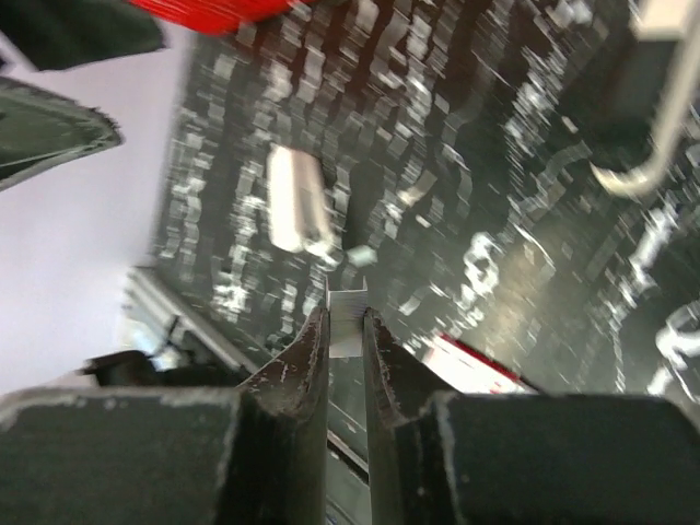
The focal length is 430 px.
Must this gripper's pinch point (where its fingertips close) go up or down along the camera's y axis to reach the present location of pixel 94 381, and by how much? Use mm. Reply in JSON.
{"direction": "down", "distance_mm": 96}

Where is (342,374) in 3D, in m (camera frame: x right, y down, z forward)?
(-0.011, 0.103, 0.411)

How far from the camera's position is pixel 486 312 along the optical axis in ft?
1.042

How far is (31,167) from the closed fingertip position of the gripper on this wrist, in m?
0.136

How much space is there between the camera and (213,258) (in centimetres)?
56.4

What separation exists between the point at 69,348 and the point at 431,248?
661 mm

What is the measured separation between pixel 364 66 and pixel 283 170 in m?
0.123

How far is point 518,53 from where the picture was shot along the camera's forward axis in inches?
12.01

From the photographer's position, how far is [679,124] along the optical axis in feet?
0.795

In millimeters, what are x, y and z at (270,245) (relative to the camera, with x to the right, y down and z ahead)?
(-95, -25, 487)

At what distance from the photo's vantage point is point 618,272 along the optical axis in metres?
0.262

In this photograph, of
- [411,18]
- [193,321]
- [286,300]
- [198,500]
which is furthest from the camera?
[193,321]

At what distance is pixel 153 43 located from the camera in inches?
7.59

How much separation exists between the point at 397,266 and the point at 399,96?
14.8 centimetres

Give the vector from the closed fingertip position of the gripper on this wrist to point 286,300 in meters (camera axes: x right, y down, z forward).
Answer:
(-0.073, 0.017, 0.319)

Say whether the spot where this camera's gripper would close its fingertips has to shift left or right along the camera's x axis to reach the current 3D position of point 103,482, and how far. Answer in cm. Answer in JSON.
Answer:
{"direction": "left", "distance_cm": 1.6}

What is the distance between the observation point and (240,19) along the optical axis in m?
0.509

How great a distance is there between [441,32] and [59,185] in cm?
56.4

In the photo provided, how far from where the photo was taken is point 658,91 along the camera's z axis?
208 millimetres

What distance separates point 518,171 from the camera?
0.995ft

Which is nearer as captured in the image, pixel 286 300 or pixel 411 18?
pixel 411 18

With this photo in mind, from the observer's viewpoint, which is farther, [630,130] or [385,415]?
[630,130]

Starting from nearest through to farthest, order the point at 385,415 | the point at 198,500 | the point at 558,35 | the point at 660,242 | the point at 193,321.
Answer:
the point at 198,500, the point at 385,415, the point at 660,242, the point at 558,35, the point at 193,321

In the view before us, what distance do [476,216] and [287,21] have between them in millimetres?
326

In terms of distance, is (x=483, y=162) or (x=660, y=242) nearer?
(x=660, y=242)

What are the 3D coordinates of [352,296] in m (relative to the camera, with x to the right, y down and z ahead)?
(-0.001, 0.010, 0.146)

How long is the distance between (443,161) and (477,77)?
6.7 centimetres
